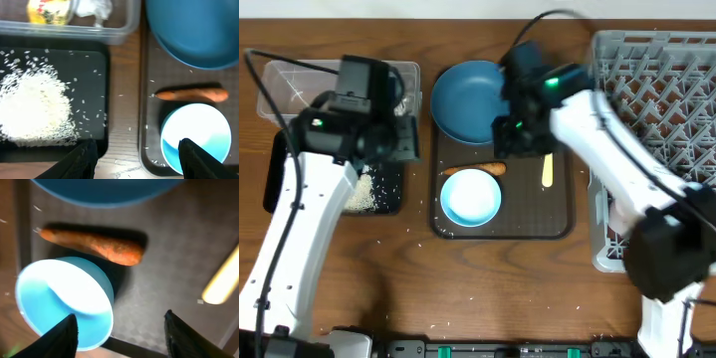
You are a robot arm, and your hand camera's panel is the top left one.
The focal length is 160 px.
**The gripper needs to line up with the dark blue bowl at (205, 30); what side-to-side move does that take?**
13 cm to the right.

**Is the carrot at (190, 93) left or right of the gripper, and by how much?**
10 cm to the right.

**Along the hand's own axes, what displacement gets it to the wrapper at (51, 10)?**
12 cm to the left, 7 cm up and 18 cm forward.

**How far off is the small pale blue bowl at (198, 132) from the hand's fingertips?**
Approximately 25 cm.

